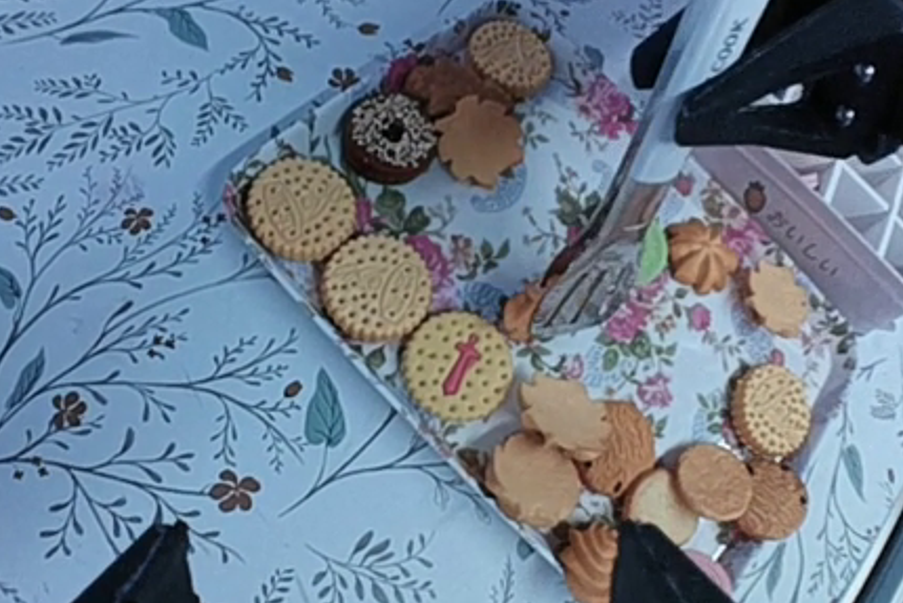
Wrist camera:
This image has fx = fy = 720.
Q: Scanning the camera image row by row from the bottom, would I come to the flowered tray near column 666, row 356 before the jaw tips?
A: No.
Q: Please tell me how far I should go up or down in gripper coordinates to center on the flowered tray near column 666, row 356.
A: Go 0.121 metres down.
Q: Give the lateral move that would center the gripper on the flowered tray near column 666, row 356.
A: 0.127 metres right or so.
